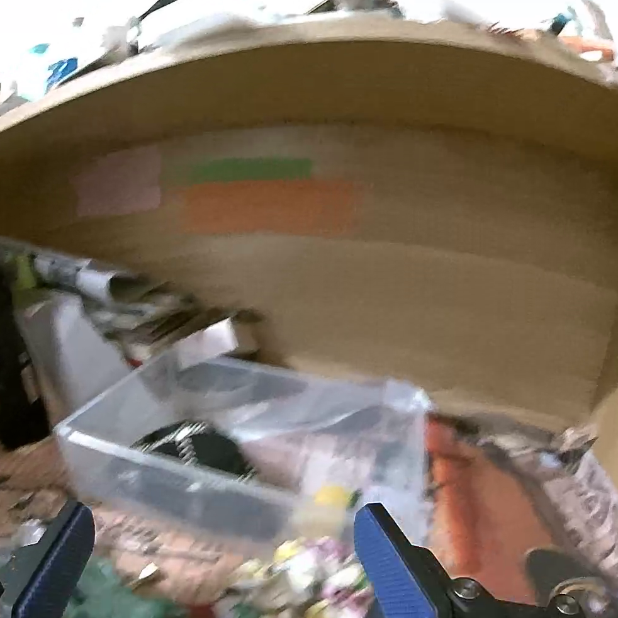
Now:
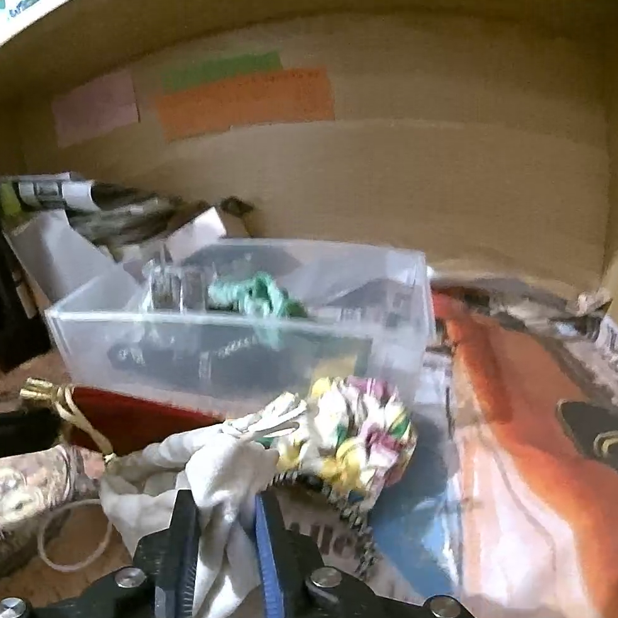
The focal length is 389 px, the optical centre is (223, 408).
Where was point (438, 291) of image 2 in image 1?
[432, 419]
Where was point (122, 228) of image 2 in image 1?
[134, 327]
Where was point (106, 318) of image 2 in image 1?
[110, 450]
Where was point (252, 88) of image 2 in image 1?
[279, 193]
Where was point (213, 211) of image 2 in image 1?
[224, 323]
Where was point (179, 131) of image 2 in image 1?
[200, 226]
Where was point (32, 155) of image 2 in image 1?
[52, 220]
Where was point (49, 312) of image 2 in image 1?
[55, 425]
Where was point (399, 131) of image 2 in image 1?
[418, 258]
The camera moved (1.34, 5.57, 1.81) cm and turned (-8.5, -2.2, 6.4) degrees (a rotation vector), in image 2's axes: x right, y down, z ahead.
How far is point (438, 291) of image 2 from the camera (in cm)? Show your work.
Same point in image 1: (432, 419)
Lens distortion: too large to triangulate
Depth ≈ 37.3 cm
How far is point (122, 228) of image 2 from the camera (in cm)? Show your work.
Same point in image 1: (134, 327)
Lens distortion: too large to triangulate
Depth ≈ 36.8 cm
